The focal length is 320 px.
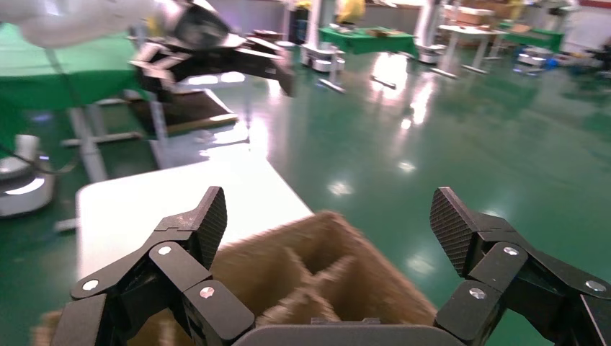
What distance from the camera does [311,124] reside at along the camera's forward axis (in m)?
3.09

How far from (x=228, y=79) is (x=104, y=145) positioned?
4.376ft

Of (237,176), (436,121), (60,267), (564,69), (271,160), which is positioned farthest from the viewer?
(564,69)

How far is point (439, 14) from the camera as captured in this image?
5.15 m

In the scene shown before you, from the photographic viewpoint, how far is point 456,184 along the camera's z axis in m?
2.33

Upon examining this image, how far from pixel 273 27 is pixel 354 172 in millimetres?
4363

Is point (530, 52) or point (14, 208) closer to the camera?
point (14, 208)

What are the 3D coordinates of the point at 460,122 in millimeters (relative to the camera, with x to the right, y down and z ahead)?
(1561, -552, 3211)

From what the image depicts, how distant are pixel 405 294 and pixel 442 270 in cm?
142.4

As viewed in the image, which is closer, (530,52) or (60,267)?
(60,267)

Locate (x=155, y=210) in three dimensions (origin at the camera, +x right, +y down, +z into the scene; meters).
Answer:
(-0.434, 0.097, 0.890)

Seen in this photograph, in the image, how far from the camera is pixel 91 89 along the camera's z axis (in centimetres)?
126.5

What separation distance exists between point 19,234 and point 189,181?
127.8 centimetres

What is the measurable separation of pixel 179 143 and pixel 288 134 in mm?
1291

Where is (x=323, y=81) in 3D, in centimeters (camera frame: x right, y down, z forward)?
(20.9, -125.0, 411.0)

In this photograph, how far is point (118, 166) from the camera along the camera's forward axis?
84.26 inches

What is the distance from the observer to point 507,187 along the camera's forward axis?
230.5cm

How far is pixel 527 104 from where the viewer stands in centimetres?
373.9

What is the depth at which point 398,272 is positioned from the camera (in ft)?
1.45

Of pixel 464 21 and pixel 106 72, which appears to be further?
pixel 464 21

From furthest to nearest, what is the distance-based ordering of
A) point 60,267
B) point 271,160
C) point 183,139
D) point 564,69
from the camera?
point 564,69
point 271,160
point 183,139
point 60,267

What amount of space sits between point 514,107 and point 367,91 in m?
1.71

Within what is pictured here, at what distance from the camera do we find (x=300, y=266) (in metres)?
0.46
